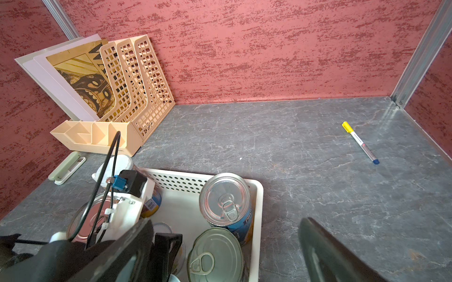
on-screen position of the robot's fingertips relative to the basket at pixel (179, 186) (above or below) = Below.
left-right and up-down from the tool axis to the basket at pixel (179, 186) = 4.2 inches to the left / 7.0 inches down.
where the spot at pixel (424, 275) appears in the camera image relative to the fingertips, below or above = Below.
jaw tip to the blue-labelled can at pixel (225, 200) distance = 6.6 inches.
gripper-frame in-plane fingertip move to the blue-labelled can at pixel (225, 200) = 0.1 inches to the right / 4.4 inches down.
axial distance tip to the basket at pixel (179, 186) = 9.0 inches.
